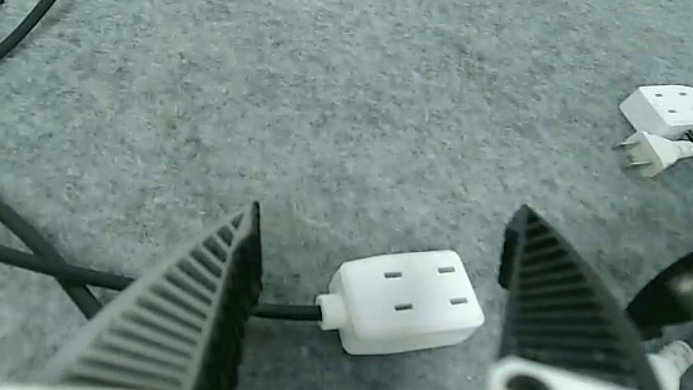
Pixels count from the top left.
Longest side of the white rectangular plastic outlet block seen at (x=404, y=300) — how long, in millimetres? roughly 54 millimetres
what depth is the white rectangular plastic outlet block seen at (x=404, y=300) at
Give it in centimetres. roughly 19.2 centimetres
